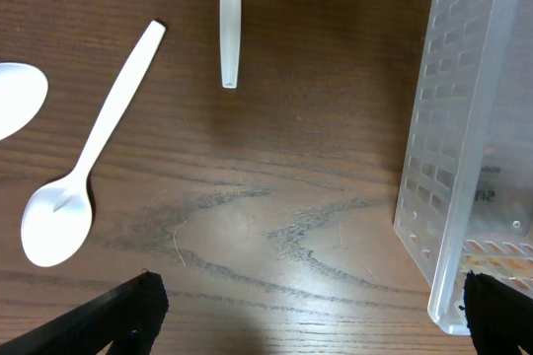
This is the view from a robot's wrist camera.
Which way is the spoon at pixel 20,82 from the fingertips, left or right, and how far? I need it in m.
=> Estimate: 0.161 m left.
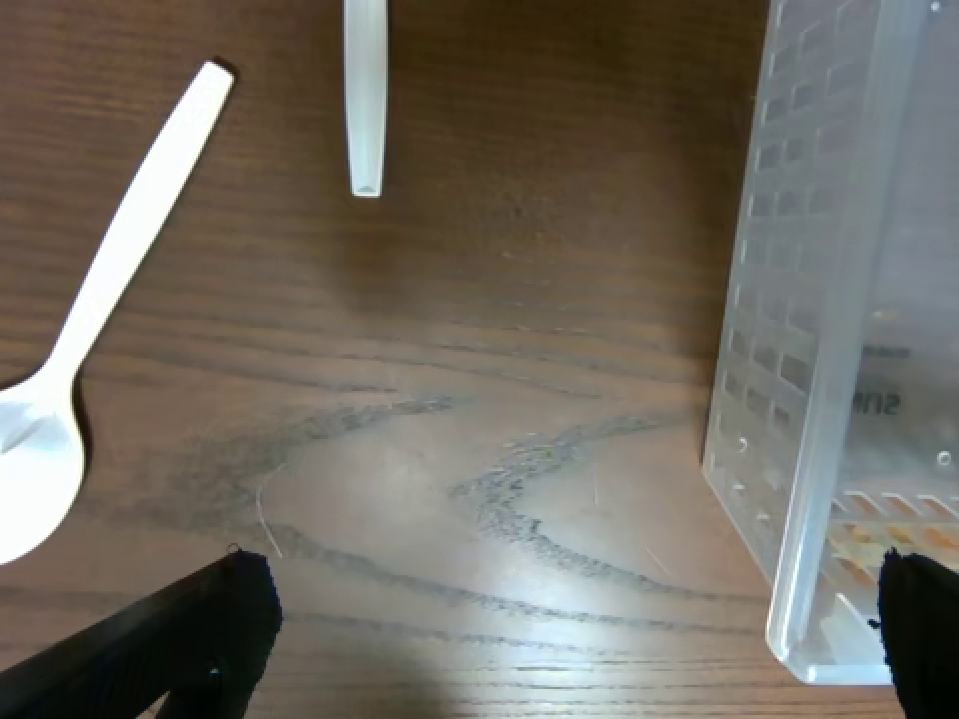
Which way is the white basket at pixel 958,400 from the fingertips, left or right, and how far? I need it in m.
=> Estimate: 0.137 m right.
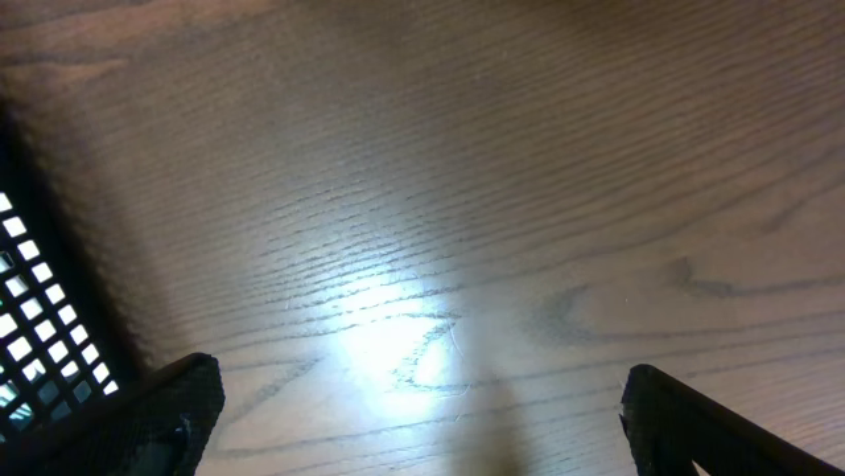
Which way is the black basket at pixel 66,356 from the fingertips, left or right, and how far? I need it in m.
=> Estimate: 0.176 m left.
